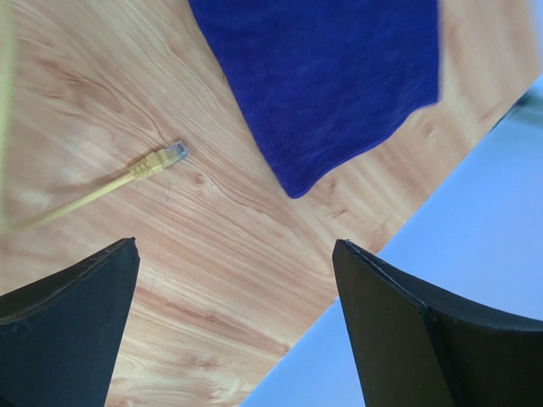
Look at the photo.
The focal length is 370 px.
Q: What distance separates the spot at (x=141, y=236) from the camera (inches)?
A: 11.3 in
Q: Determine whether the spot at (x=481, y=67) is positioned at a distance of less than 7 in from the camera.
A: no
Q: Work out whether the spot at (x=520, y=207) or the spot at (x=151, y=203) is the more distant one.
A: the spot at (x=520, y=207)
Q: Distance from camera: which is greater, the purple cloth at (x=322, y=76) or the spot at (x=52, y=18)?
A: the purple cloth at (x=322, y=76)
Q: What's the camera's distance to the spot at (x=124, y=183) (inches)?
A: 10.3 in
